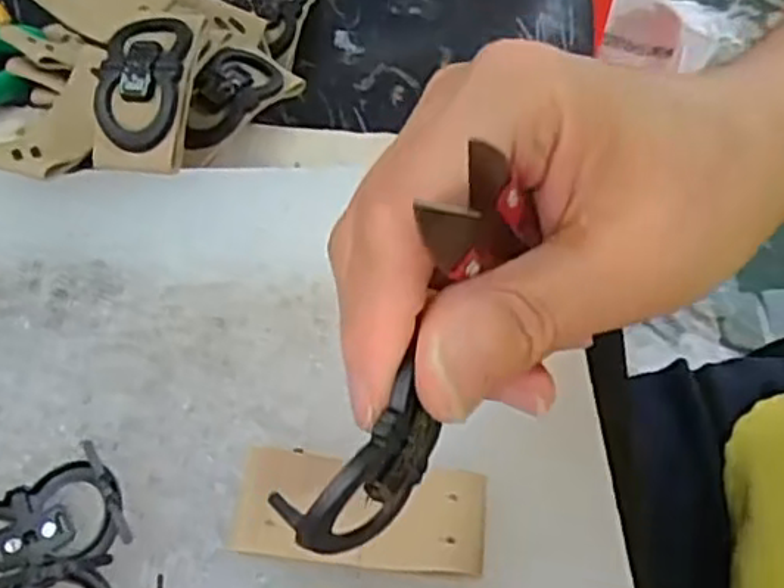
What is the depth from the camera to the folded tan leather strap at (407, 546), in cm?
22.5
